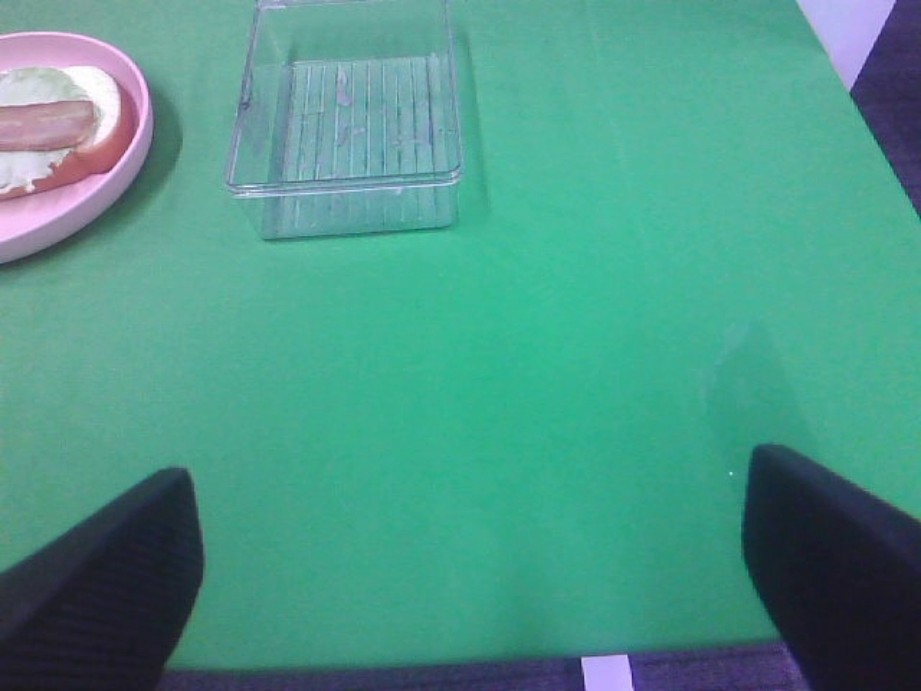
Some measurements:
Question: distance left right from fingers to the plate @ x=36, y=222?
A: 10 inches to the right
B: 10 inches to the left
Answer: B

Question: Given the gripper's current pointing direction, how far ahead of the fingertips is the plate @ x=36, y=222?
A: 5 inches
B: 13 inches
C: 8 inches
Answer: B

